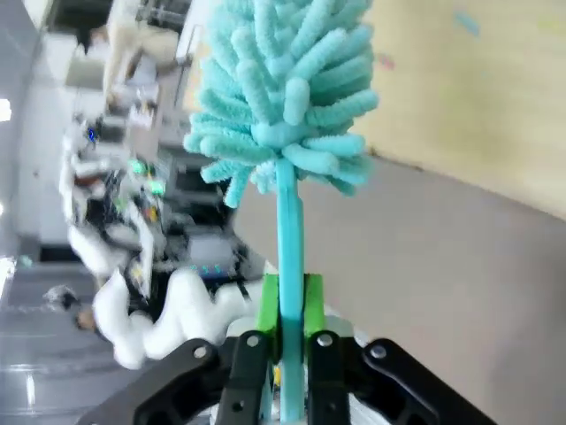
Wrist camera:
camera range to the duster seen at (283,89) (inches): 4
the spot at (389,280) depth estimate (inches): 26
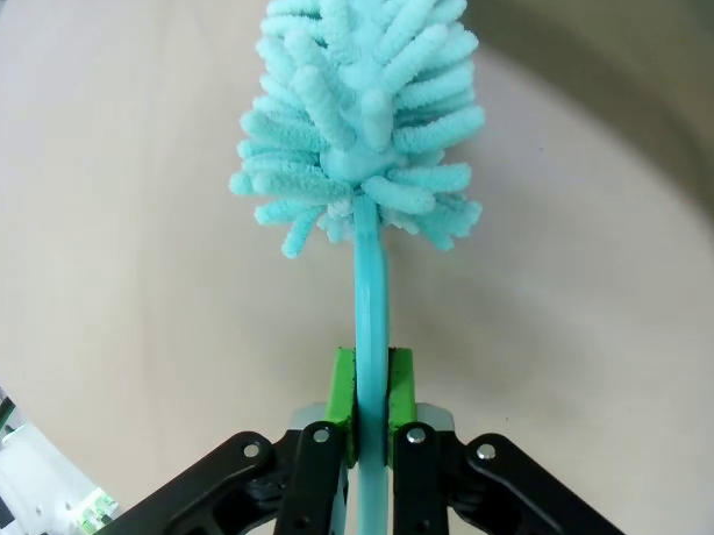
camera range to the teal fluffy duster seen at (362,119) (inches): 4
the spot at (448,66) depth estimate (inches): 4
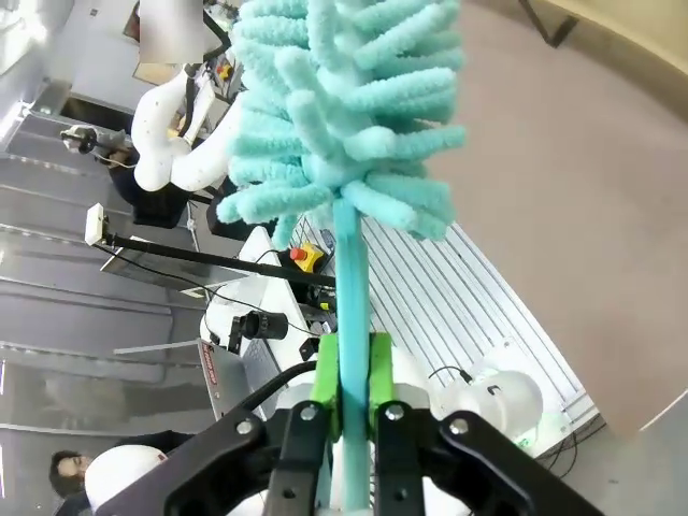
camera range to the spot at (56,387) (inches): 86
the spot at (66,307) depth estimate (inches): 107
